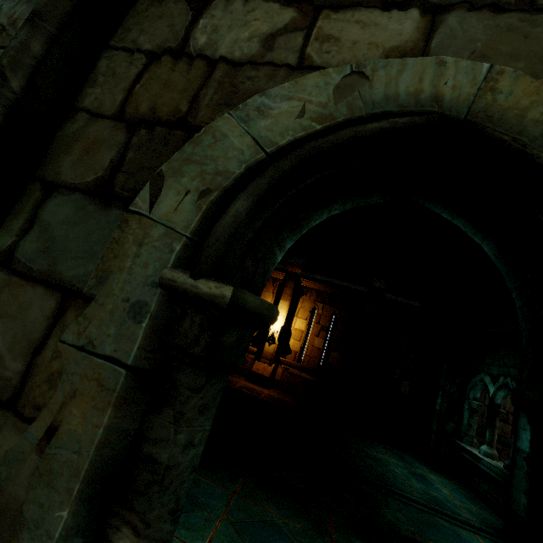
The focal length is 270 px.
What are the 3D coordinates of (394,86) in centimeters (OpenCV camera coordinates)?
(36, -53, 78)

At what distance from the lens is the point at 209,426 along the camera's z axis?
29.3 inches

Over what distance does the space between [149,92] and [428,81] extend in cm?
87

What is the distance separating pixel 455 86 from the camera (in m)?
0.75

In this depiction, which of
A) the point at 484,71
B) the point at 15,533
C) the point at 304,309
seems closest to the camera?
the point at 15,533

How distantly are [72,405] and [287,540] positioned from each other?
3700mm

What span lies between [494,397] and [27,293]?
9.54 m

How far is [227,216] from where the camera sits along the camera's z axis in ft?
2.35

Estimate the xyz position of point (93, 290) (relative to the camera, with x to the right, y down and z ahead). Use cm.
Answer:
(-48, 5, 74)

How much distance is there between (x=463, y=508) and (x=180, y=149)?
8.39 metres

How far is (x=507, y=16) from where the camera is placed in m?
0.79

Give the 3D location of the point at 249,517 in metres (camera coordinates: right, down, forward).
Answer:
(-0.27, 2.94, 3.25)

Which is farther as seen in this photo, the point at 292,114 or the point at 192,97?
the point at 192,97

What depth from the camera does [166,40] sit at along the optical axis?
0.99 metres

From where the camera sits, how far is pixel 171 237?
0.75 m

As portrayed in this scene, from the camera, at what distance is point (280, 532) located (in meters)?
3.17

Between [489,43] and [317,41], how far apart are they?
495mm

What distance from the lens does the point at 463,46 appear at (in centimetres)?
79

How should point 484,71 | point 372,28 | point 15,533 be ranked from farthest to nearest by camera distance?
point 372,28, point 484,71, point 15,533

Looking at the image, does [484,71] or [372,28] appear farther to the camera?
[372,28]

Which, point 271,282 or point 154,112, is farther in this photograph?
point 271,282

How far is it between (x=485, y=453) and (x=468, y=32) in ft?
30.2

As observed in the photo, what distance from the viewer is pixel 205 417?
729 mm
